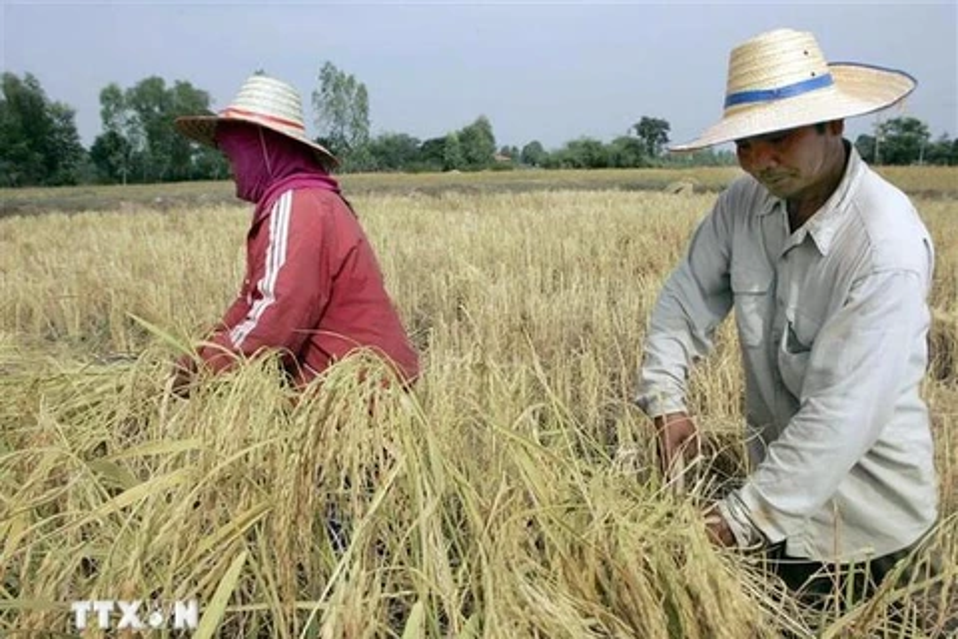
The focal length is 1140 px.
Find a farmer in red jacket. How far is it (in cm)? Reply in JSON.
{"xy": [294, 248], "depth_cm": 222.5}
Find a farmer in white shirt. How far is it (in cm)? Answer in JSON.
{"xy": [809, 322], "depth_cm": 193.6}
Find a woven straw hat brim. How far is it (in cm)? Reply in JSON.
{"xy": [811, 104], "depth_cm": 183.4}
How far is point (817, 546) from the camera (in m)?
1.926
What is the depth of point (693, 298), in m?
2.209
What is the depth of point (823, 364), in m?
1.787
